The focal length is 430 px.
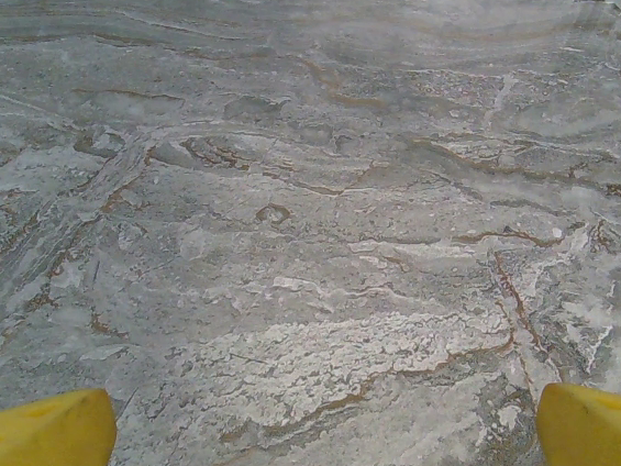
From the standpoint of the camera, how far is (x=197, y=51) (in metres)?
0.259

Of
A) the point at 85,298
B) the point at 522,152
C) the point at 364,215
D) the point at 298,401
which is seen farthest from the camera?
the point at 522,152

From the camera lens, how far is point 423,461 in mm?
122

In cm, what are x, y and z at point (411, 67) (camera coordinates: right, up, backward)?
(5.9, 9.6, -24.8)

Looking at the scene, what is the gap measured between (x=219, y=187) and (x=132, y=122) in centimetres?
6.7

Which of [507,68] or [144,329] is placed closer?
[144,329]

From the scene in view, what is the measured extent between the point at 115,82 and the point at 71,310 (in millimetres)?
141

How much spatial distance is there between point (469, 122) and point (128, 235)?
0.558 feet

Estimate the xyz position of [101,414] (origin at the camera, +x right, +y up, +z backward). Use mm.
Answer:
(-44, -39, -91)

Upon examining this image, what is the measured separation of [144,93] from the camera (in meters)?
0.234

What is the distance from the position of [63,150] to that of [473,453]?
0.213 m

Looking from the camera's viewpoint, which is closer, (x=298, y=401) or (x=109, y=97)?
(x=298, y=401)

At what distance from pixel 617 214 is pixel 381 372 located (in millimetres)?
126

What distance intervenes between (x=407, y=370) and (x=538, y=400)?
0.137 ft

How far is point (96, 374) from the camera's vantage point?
5.53 inches

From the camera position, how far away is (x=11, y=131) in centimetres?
21.6

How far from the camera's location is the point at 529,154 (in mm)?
202

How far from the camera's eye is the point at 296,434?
12.8 centimetres

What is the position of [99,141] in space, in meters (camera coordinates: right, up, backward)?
(-0.102, 0.044, -0.211)

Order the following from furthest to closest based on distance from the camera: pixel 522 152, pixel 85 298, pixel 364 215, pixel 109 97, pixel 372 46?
pixel 372 46 → pixel 109 97 → pixel 522 152 → pixel 364 215 → pixel 85 298

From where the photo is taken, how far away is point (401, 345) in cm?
14.4

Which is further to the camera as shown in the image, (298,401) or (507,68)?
(507,68)

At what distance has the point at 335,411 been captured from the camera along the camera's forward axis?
0.132m
